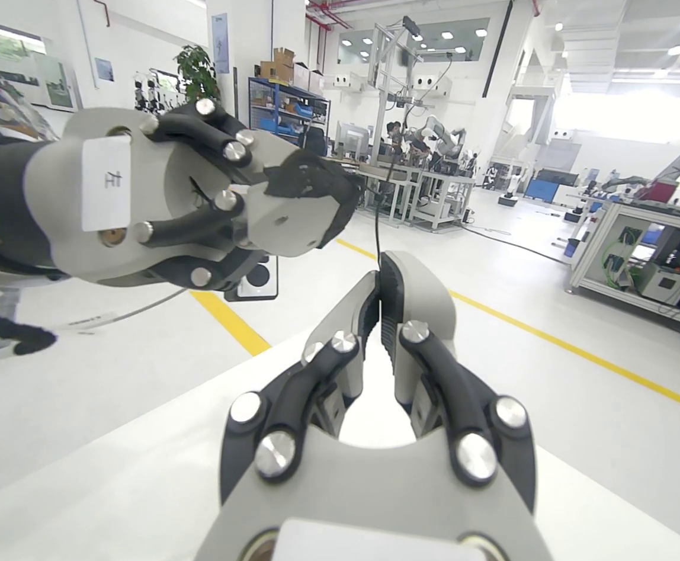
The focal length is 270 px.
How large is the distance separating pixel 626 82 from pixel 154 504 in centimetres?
773.0

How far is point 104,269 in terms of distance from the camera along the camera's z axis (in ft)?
0.38

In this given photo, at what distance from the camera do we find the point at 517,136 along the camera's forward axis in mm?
4881

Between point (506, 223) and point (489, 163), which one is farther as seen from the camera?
point (489, 163)

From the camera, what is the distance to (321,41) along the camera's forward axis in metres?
5.79

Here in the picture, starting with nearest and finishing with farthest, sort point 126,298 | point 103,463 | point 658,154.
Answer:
point 103,463 → point 126,298 → point 658,154

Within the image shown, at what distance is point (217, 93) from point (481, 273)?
499.1cm

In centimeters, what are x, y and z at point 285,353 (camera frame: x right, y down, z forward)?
(-8.6, 12.0, 46.3)

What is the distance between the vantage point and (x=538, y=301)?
210.5 centimetres

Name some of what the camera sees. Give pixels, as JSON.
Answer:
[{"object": "zip tie", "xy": [378, 235]}]

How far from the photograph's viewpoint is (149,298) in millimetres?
1642

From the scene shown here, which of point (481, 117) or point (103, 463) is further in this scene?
point (481, 117)

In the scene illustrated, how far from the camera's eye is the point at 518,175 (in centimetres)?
508.0

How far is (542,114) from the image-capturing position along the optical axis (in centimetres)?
459.6

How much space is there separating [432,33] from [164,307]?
724.0 centimetres

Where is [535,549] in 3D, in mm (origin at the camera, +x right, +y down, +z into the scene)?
(33, 46, 42)

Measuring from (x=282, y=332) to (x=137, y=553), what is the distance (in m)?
1.27

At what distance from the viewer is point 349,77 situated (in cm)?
543.7
